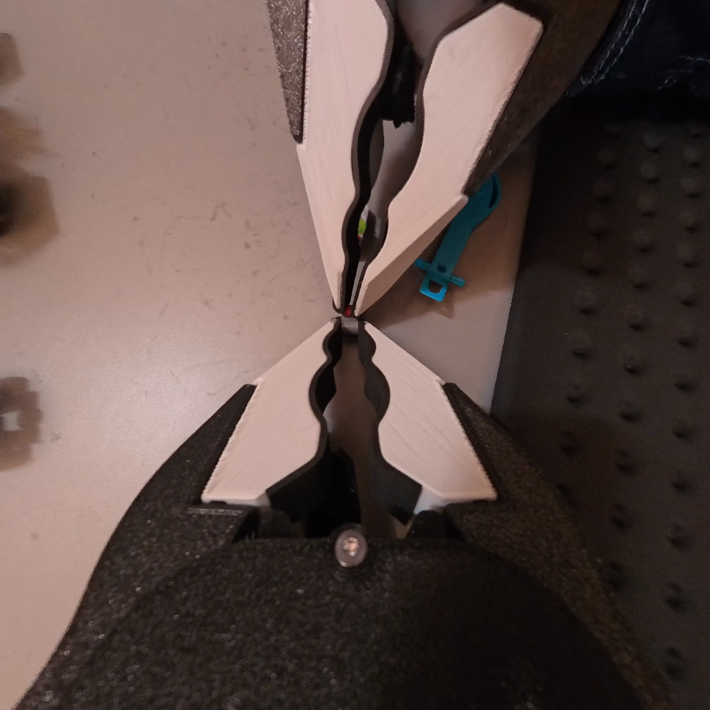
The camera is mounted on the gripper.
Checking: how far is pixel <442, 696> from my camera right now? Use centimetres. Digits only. 3.7
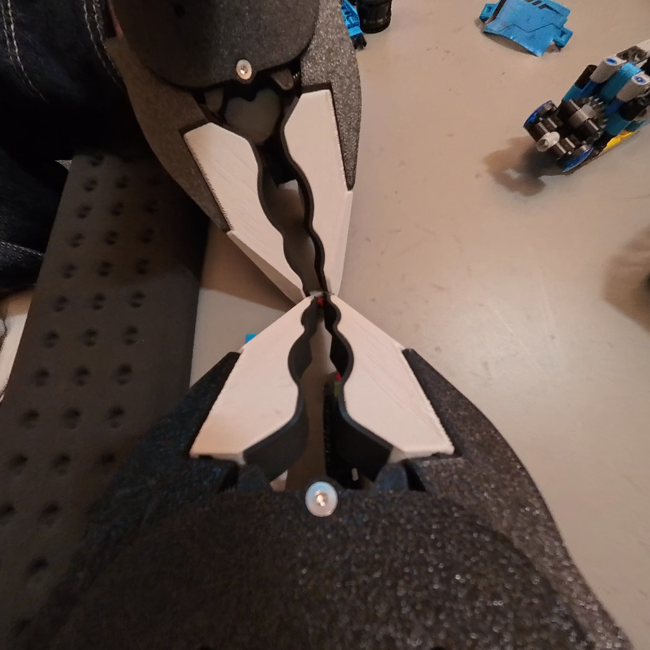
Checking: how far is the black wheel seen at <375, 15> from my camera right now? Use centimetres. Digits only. 22.5
